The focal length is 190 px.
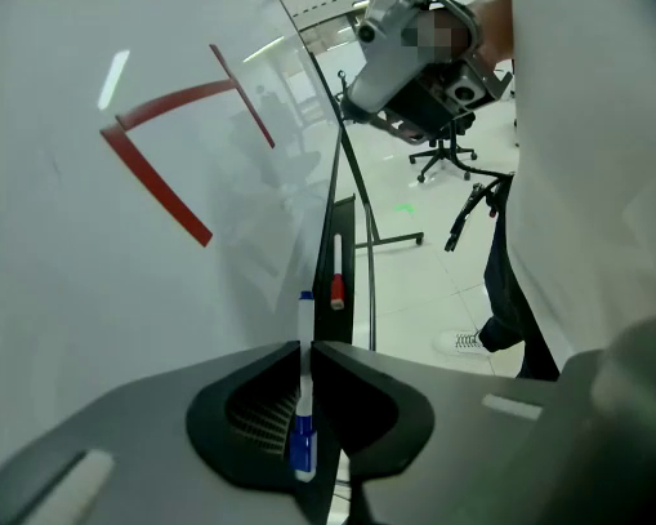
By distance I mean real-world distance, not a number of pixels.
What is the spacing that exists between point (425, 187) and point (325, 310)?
6.040ft

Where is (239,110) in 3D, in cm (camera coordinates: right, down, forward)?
(-7.9, -13.9, 13.5)

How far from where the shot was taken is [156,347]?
0.214 feet

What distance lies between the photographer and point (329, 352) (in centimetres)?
9.3

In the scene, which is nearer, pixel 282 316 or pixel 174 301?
pixel 174 301

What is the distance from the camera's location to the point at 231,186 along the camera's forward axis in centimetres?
12.3

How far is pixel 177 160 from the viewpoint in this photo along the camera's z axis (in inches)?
3.25

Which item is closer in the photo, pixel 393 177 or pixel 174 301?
pixel 174 301

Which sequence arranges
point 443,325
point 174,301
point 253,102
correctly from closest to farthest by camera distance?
1. point 174,301
2. point 253,102
3. point 443,325

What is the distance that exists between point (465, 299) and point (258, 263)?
1139 millimetres

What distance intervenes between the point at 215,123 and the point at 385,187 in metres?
1.950

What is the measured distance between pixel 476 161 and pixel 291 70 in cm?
217.1

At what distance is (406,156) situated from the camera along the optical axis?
2103 millimetres

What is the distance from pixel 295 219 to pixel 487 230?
4.825 feet

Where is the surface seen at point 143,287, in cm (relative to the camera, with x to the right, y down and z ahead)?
(-8.1, 1.2, 6.4)

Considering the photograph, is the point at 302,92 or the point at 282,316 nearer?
the point at 282,316

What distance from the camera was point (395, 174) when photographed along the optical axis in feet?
6.307

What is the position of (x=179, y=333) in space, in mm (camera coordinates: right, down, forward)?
(-72, 37, 78)

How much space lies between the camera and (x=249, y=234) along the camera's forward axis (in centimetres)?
13.7

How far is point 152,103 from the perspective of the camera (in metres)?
0.063

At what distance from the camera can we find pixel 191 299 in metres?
0.087

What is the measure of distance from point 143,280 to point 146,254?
0.012 m

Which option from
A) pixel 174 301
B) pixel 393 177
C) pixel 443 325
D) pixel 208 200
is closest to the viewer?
pixel 174 301
